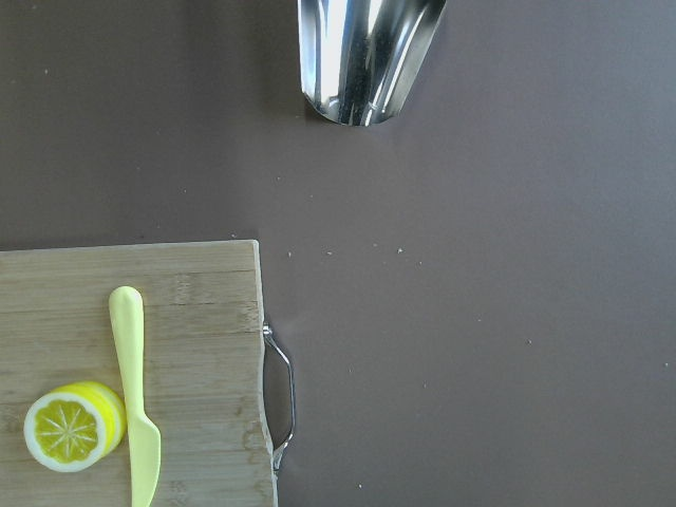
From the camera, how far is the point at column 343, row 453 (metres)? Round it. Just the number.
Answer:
0.38
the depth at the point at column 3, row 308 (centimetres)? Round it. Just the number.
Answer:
34
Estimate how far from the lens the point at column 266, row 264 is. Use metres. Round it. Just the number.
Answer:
0.36
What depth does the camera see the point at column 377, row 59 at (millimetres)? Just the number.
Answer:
327
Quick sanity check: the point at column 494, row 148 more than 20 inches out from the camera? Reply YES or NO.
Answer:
NO
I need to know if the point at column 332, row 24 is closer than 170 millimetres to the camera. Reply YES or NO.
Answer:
NO
